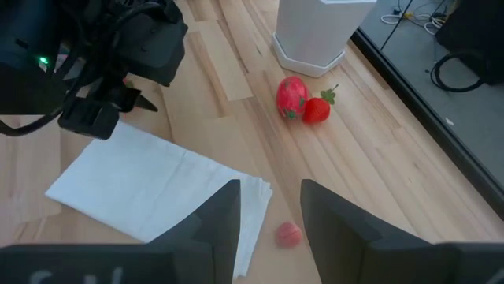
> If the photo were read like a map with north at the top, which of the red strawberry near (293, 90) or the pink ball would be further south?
The pink ball.
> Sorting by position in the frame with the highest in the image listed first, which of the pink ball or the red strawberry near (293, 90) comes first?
The red strawberry.
